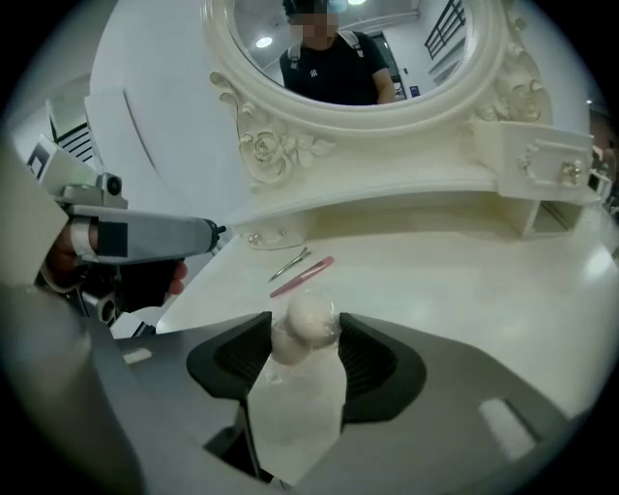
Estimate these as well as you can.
(1) I need to know which of pixel x=383, y=183 and pixel x=310, y=114 is farther from the camera.
a. pixel x=383, y=183
b. pixel x=310, y=114
Solution: b
(2) The silver clip seen at x=294, y=262 to pixel x=176, y=191, how far?
a. 18 centimetres
b. 80 centimetres
c. 8 centimetres
d. 38 centimetres
Solution: b
(3) How far off is the silver clip seen at x=294, y=262 from whoever took this picture?
a. 24 centimetres
b. 11 centimetres
Solution: a
(4) Less than 10 centimetres from the camera: is that where pixel x=338, y=241 is?
a. Yes
b. No
Solution: b
(5) Would you say pixel x=176, y=191 lies more than 100 centimetres from where the camera is?
a. Yes
b. No
Solution: b
(6) Check whether pixel x=315, y=246 lies at a greater depth than pixel x=351, y=296.
a. Yes
b. No
Solution: a
(7) Tell me the distance from the viewpoint to pixel x=227, y=255.
a. 19 centimetres
b. 36 centimetres
c. 5 centimetres
d. 10 centimetres
Solution: b
